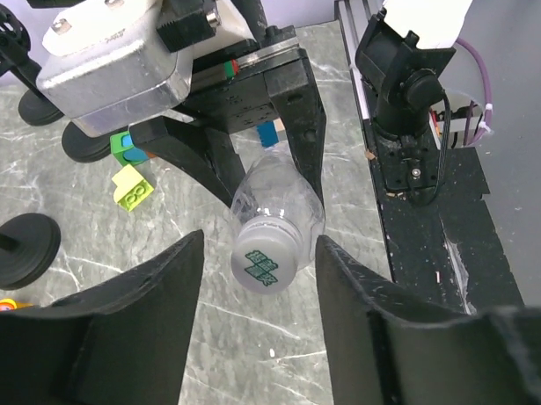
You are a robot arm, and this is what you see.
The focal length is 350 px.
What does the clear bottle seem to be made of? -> Transparent plastic
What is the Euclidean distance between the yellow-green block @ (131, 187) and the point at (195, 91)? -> The distance is about 335 millimeters.
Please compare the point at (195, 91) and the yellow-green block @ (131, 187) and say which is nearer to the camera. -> The point at (195, 91), I think.
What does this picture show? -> A robot gripper holds a clear bottle with a white cap above a grey marbled surface, seen from between another gripper's dark fingers.
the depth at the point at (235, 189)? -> Depth: 223 millimeters.
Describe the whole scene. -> Two dark fingers reach in from the bottom edge towards a clear, white-capped bottle held by another robot gripper. Below is a grey marbled surface with a few colourful toy blocks and some round black bases on the left. On the right, a black mount with cables is attached to a dark strip.
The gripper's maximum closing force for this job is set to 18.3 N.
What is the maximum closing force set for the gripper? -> 18.3 N
